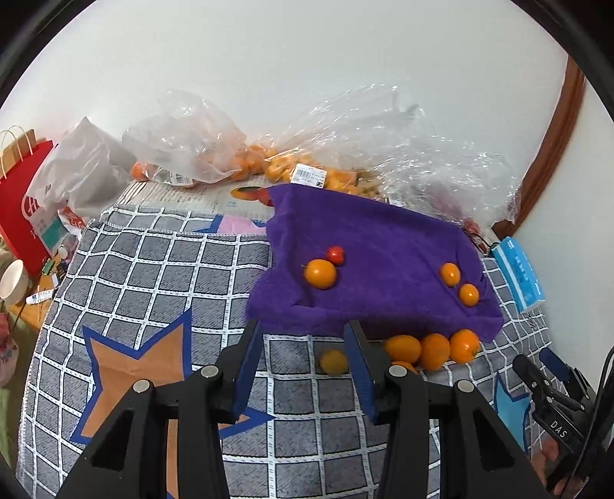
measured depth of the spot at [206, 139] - 23.7 cm
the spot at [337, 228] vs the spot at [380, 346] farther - the spot at [337, 228]
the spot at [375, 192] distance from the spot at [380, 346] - 25.6 cm
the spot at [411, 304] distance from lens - 27.5 cm
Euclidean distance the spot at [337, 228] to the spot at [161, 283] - 24.1 cm
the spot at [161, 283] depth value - 22.3 cm
